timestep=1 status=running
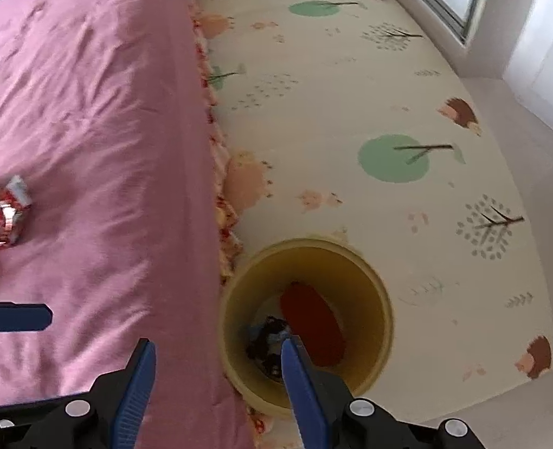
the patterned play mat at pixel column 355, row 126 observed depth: 93 cm
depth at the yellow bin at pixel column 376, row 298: 52 cm
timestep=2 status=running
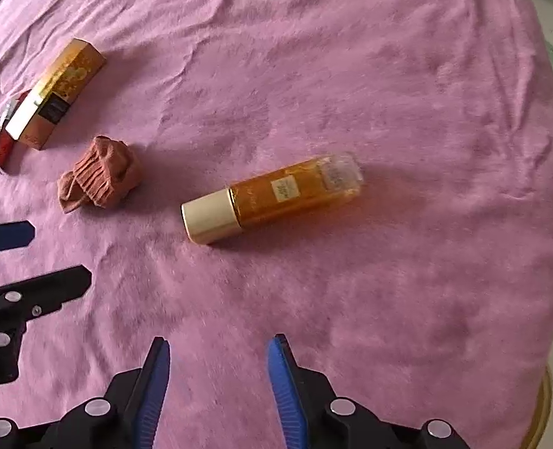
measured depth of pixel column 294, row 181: 21 cm
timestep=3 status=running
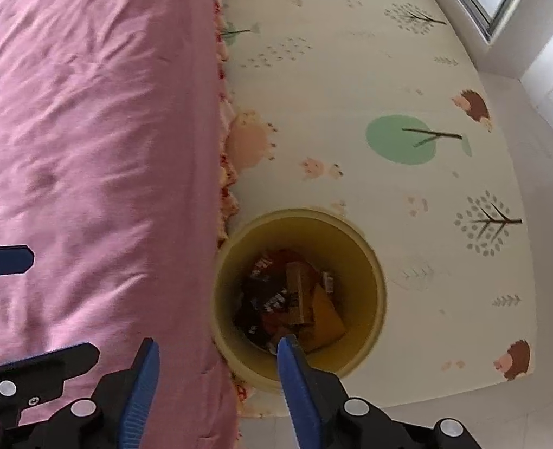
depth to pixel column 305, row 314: 65 cm
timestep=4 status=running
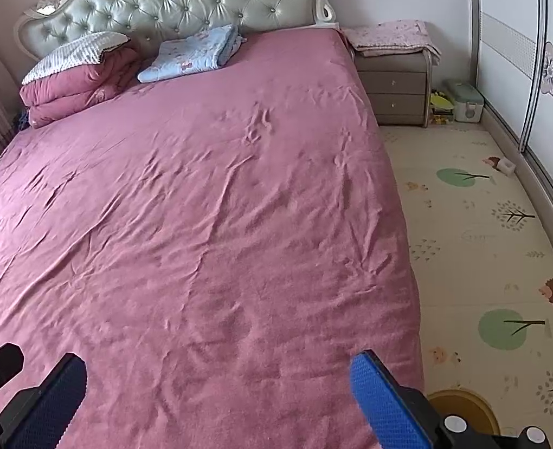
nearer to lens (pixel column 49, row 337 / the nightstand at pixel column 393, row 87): Pixel column 49, row 337
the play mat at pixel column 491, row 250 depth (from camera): 112 cm
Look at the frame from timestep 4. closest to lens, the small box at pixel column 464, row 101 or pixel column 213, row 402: Pixel column 213, row 402
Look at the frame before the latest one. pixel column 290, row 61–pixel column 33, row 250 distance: 89 cm
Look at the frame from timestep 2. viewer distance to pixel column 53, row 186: 27 cm
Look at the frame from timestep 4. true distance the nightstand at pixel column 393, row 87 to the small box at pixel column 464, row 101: 50 cm
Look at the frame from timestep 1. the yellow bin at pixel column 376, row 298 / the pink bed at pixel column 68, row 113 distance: 54 cm
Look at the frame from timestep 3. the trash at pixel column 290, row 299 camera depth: 68 cm
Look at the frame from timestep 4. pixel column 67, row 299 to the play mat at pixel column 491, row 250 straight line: 141 cm
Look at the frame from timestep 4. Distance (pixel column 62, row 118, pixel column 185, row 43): 79 cm
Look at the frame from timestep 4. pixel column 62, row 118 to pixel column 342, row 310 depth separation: 100 cm
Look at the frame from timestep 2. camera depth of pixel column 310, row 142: 24 cm
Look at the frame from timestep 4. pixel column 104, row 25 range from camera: 159 cm
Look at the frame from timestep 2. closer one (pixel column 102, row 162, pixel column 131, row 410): Pixel column 131, row 410
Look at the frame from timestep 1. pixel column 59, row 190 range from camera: 33 cm
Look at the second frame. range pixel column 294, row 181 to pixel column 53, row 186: 23 cm
